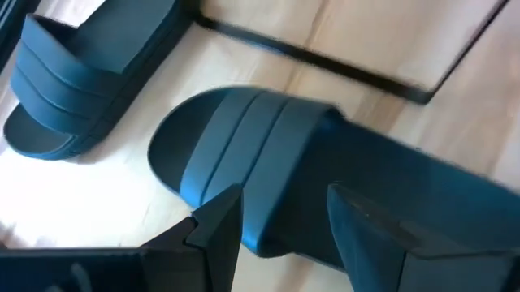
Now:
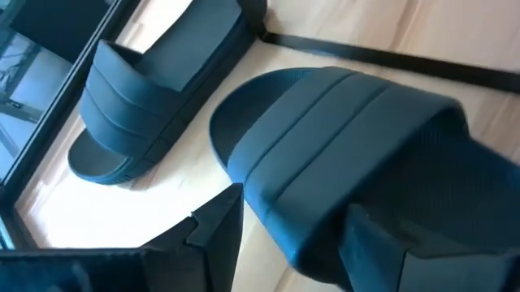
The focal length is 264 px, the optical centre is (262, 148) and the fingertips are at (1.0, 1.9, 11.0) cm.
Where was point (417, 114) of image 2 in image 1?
[310, 119]
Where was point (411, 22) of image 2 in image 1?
[323, 20]
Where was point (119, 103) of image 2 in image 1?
[58, 85]
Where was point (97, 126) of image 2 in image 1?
[35, 106]
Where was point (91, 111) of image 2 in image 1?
[27, 91]
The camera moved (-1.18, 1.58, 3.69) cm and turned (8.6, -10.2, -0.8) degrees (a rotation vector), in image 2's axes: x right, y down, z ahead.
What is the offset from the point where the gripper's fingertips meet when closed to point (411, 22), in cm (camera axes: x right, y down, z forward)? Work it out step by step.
Match in image 1: (323, 20)
Lens distortion: small
With the camera's turn undone = (323, 20) rotated by (-8.6, 10.2, 0.8) degrees = (371, 61)
Shift in x = 371 - 411 = -40 px
Pixels from centre = 371 - 262 = 109 px
Depth = (focal length * move right - pixels from centre * move ahead) / shift = (264 * (-1.18) - 109 * 3.69) / (-40) = (-311.52 - 402.21) / (-40) = -713.73 / (-40) = 17.8 cm
Right of the camera ~ 10.2 cm
Down from the camera ~ -8.7 cm
Offset = (right, down, depth) - fingertips = (10.2, -8.7, 17.8) - (1.0, 1.9, 11.0) = (9.2, -10.6, 6.8) cm
Would closing now pinch that exact spot? no
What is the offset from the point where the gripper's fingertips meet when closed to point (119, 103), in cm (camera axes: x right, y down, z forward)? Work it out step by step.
Match in image 1: (58, 85)
Lens distortion: small
With the camera's turn undone = (58, 85) rotated by (-8.6, 10.2, 0.8) degrees = (129, 128)
Shift in y = 128 - 103 = 25 px
Pixels from centre = 128 - 148 = -20 px
Depth = (focal length * move down - pixels from centre * move ahead) / shift = (264 * 1.58 - (-20) * 3.69) / 25 = (417.12 - (-73.8)) / 25 = 490.92 / 25 = 19.6 cm
Right of the camera = (x - centre x) * depth / focal length = (119 - 262) * 19.6 / 264 = -10.6 cm
Down from the camera = (y - centre y) * depth / focal length = (103 - 148) * 19.6 / 264 = -3.3 cm
Offset = (right, down, depth) - fingertips = (-10.6, -3.3, 19.6) - (1.0, 1.9, 11.0) = (-11.6, -5.2, 8.6) cm
Would closing now pinch that exact spot? no
